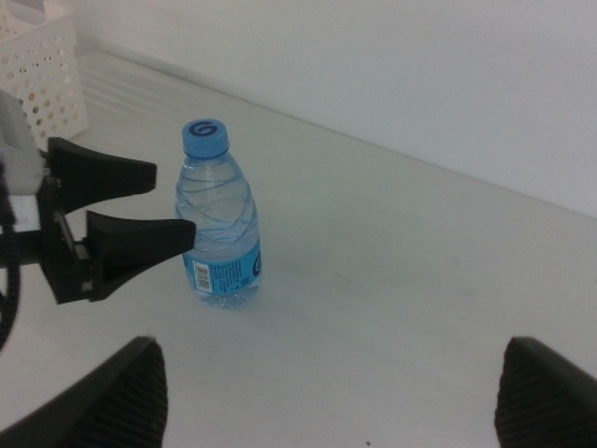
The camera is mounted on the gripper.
The 3D distance between the surface at (253, 96) and the surface at (217, 77) comes to 60 mm.
How much farther the surface at (320, 60) is than the surface at (77, 397) from the camera: 566 mm.
From the viewpoint of this photo, the surface at (258, 95) is 742 mm away.
The surface at (401, 336) is at a depth of 466 mm.
The distance between the lens and the surface at (422, 121) is 625 mm.
The surface at (253, 96) sits 748 mm from the camera.
